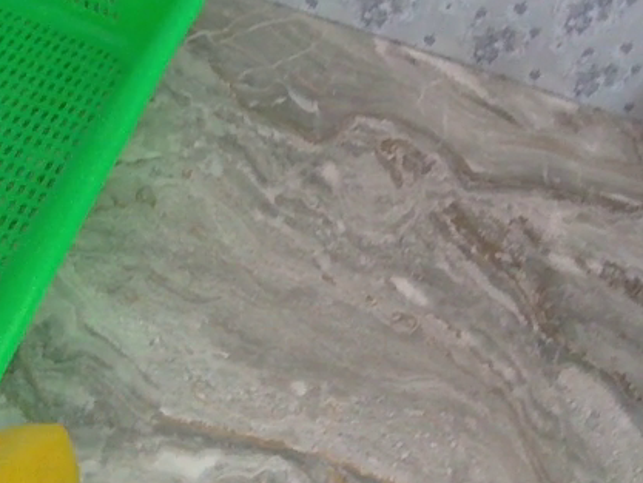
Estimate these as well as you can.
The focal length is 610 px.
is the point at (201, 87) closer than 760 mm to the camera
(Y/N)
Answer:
Y.
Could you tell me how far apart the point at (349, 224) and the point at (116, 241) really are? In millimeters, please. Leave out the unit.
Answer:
166
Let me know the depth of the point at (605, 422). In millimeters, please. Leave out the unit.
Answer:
451
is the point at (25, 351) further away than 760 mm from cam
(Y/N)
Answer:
N.
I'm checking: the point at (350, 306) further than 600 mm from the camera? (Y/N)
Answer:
N.
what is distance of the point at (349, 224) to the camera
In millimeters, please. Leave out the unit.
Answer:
464
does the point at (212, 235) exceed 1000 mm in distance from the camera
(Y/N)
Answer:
N.
